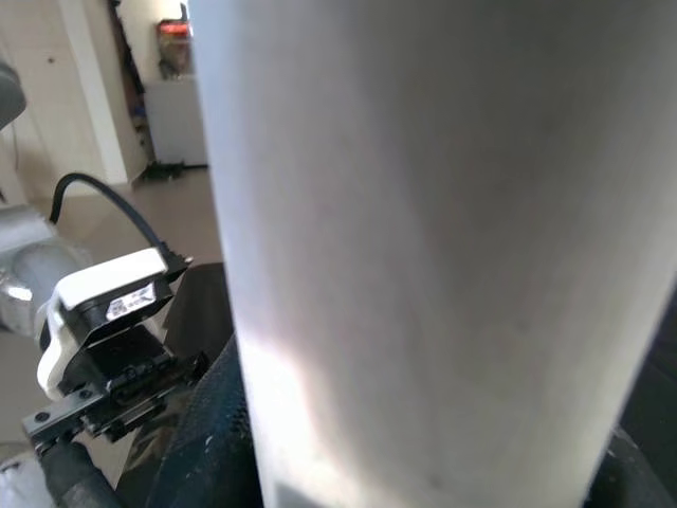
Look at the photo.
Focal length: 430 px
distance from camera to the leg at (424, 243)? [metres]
Around 0.048 metres.
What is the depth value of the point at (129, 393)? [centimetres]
Close to 21.0 centimetres.
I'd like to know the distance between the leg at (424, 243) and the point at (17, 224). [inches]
It comes to 11.9 inches.
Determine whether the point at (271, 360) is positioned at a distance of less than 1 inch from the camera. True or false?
False.
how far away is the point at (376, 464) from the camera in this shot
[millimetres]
I'd say 60 millimetres.
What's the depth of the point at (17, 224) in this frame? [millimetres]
About 266 millimetres from the camera.
